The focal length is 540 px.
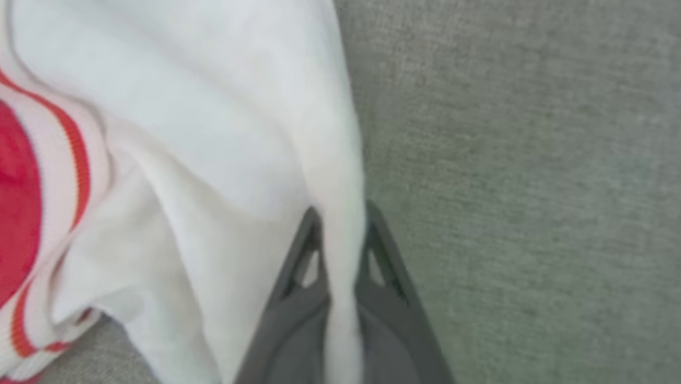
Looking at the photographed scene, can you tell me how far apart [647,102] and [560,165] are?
0.084 feet

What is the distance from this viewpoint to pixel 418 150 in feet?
0.41

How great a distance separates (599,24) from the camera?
0.12m

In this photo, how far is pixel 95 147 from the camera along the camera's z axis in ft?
0.37

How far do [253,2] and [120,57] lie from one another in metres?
0.03

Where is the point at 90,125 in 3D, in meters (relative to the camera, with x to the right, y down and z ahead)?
(-0.054, -0.014, 0.113)

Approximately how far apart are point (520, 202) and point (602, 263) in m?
0.02

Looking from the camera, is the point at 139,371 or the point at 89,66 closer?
the point at 89,66

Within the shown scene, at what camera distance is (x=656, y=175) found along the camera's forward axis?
0.12 metres

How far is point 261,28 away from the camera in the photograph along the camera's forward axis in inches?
4.19

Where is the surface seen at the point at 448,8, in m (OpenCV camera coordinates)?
(0.025, -0.043, 0.123)

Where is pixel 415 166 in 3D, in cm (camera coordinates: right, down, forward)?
(1.8, -0.6, 12.4)

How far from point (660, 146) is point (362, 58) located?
2.87 inches

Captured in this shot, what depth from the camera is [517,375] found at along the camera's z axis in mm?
126

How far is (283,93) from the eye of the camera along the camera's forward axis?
0.10 meters

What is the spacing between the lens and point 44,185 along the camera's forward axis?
0.12 m

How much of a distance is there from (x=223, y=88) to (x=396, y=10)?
0.04 meters

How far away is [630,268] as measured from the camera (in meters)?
0.12
